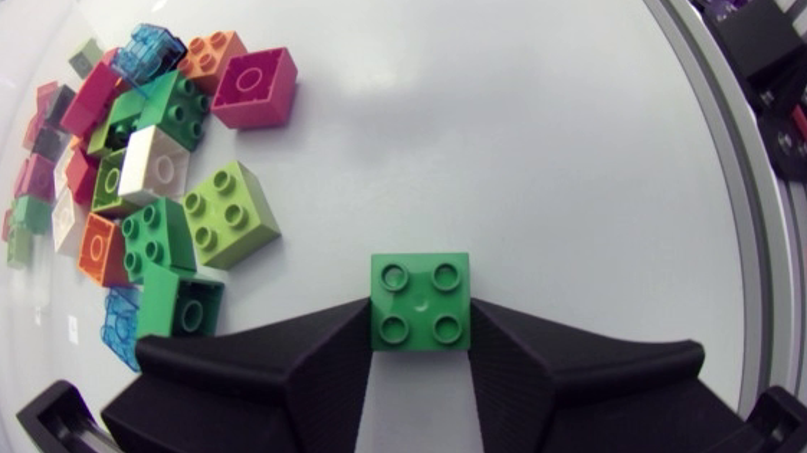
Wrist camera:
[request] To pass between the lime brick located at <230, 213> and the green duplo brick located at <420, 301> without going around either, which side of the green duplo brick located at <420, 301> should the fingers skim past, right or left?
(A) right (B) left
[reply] B
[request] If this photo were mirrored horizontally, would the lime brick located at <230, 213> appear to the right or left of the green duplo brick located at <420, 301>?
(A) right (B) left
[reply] A
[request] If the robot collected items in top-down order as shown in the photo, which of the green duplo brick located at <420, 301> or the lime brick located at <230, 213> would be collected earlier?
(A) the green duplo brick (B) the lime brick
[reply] B
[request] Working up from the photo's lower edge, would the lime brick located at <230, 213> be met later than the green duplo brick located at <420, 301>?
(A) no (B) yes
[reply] B
